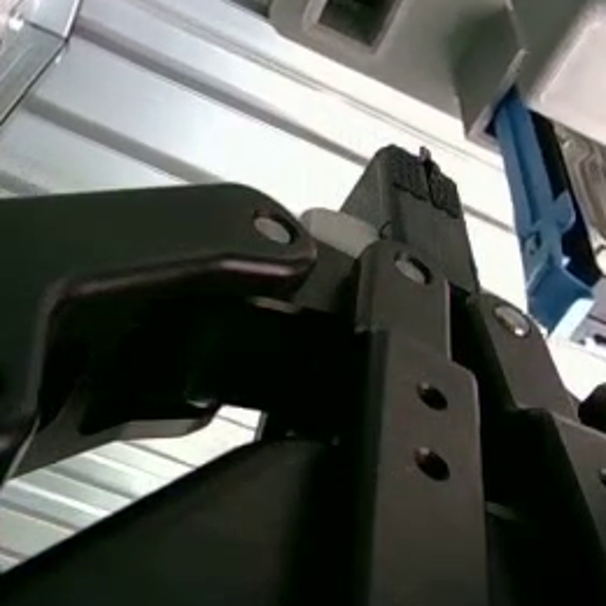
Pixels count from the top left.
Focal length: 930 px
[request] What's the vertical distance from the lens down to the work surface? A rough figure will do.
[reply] 34 cm
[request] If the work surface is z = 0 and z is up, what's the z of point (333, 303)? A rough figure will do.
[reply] 24 cm
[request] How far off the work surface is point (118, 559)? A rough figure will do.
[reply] 29 cm
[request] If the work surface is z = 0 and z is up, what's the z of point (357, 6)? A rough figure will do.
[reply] 2 cm
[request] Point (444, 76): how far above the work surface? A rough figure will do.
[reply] 0 cm
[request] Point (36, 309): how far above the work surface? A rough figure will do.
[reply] 27 cm
